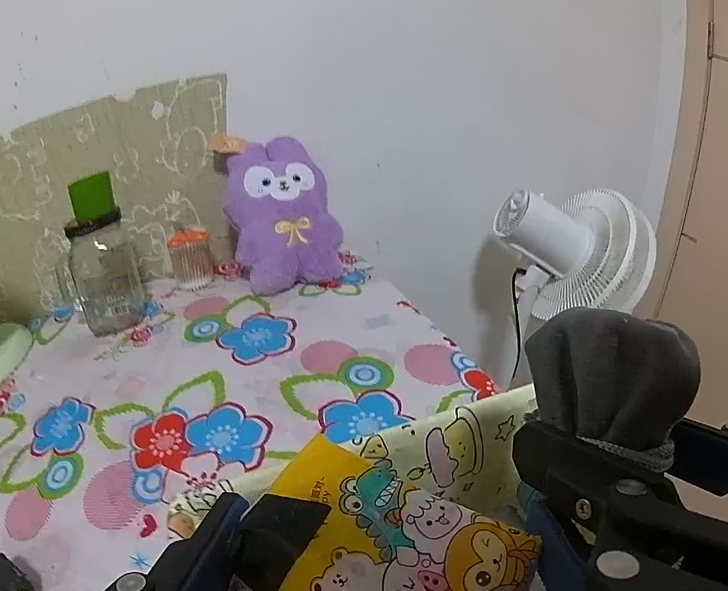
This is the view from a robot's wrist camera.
Out of the cartoon-printed pack at pixel [423, 566] and the fabric storage bin at pixel [451, 449], the one further from the camera is the fabric storage bin.
Pixel [488, 158] appears at a camera distance of 73.1 centimetres.
The actual distance between the fabric storage bin at pixel [451, 449] and the cartoon-printed pack at pixel [423, 566] is close to 10.9 centimetres.
Ranking pixel [203, 469] and pixel [430, 25] by depth, the farther comes out as pixel [430, 25].
Of the pair pixel [333, 105] and pixel [155, 389], the one farther out is pixel [333, 105].
Of pixel [678, 213] and pixel [106, 388], the one in front from the camera's view is pixel [106, 388].
From pixel [333, 105] to pixel [430, 25] it is 21.3 centimetres.
